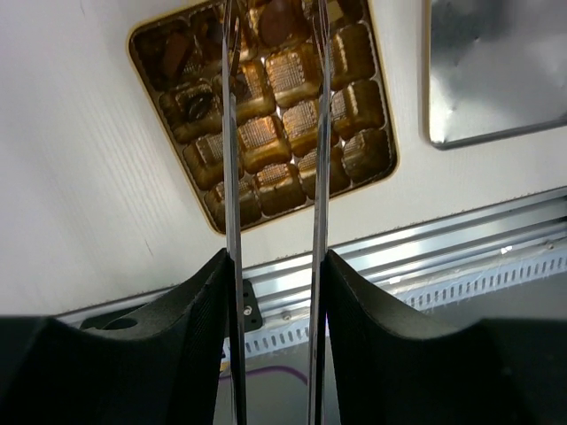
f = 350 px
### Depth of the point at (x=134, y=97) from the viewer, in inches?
12.1 in

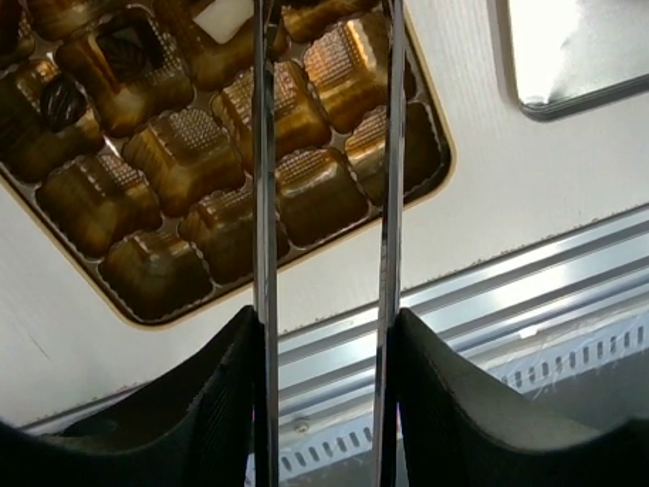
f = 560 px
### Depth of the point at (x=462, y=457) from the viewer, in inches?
2.6 in

